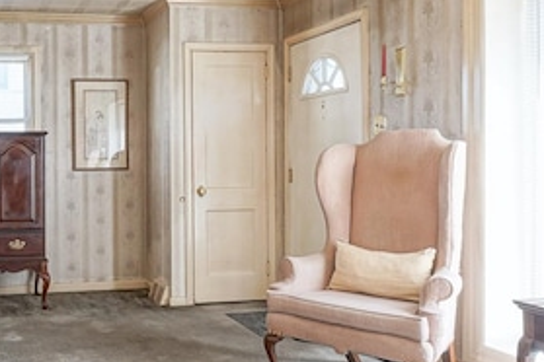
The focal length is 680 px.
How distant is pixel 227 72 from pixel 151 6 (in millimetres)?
910

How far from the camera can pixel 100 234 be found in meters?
5.97

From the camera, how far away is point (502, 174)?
3.64m

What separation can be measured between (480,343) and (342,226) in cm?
92

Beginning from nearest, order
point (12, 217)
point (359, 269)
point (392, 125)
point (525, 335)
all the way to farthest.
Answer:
1. point (525, 335)
2. point (359, 269)
3. point (392, 125)
4. point (12, 217)

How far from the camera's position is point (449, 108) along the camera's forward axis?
3.81 m

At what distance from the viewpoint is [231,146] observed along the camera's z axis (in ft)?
18.2

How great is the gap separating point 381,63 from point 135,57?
2.61 meters

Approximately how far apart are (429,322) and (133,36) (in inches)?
159

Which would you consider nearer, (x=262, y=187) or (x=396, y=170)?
(x=396, y=170)

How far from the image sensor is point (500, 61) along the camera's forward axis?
11.9 feet

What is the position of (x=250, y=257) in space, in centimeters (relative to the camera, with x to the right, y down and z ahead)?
(-19, 64, 567)

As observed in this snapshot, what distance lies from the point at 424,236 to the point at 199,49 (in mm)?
2622

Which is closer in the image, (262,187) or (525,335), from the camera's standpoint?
(525,335)

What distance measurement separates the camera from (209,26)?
5.46m

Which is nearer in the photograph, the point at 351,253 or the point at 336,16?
the point at 351,253

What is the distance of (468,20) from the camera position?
3648mm

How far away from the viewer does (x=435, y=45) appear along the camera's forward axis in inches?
153

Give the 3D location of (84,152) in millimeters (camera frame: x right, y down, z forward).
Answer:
(-1680, -256, 5899)

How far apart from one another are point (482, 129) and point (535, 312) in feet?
4.58

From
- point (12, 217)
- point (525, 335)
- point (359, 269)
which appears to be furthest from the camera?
point (12, 217)

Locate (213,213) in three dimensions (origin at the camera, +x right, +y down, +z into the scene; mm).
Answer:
(-489, 261, 5522)

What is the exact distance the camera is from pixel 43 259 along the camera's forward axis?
525 cm
